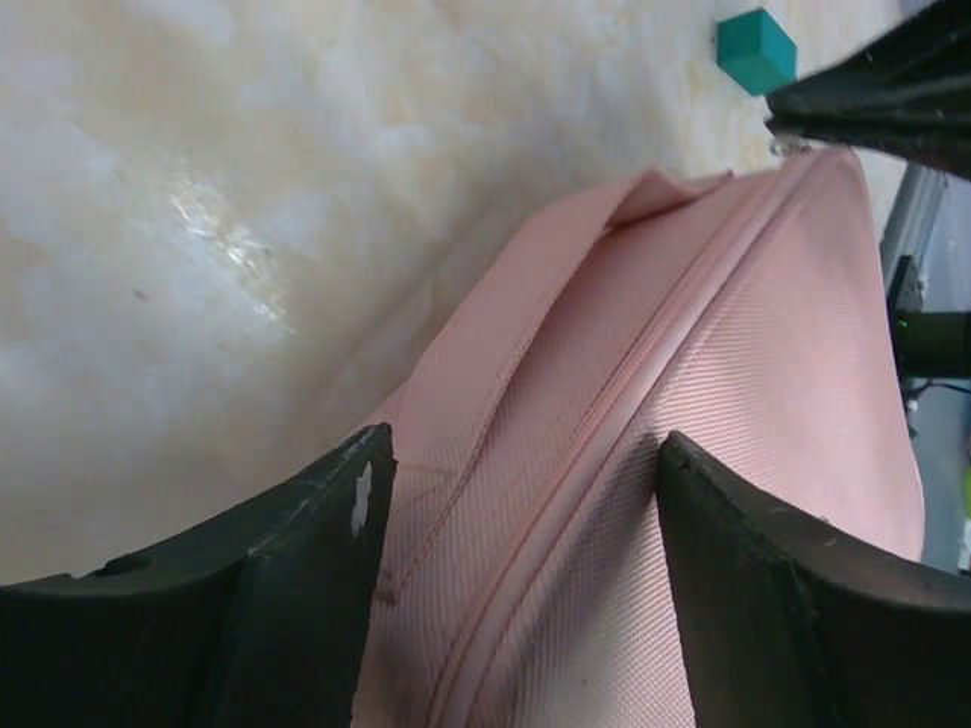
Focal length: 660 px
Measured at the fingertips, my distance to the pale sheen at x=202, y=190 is 10.1 cm.
